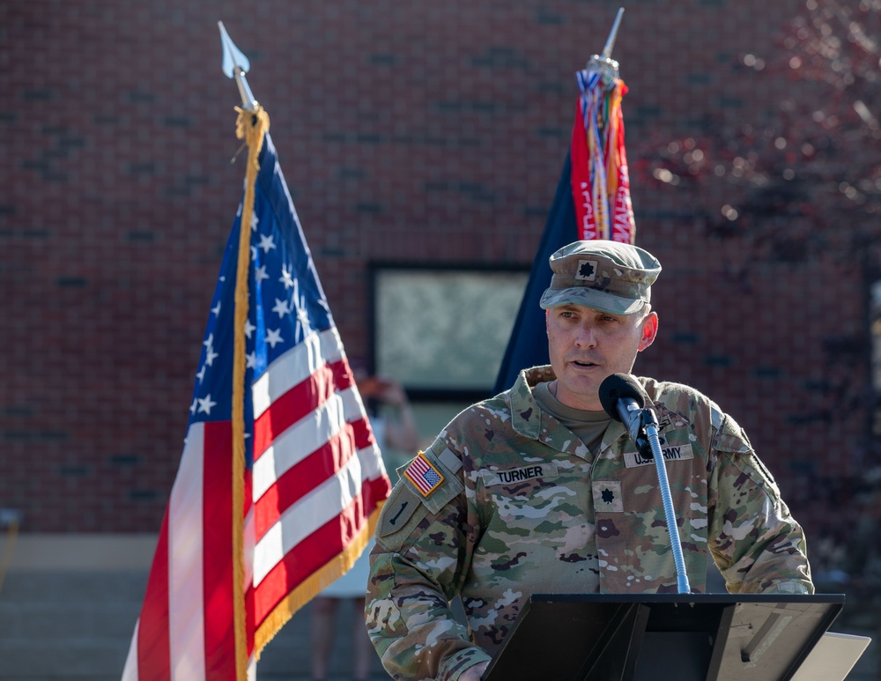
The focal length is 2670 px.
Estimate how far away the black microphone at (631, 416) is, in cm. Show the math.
Edge pixels: (599, 386), (653, 456)
Actual span parallel to the image plane ≈ 18.8 cm
Span in pixels = √((653 - 599)² + (456 - 386)²) = 88 px
Distance from the camera = focal length · actual span / span in pixels = 2670 · 18.8 / 88 = 570.4 cm
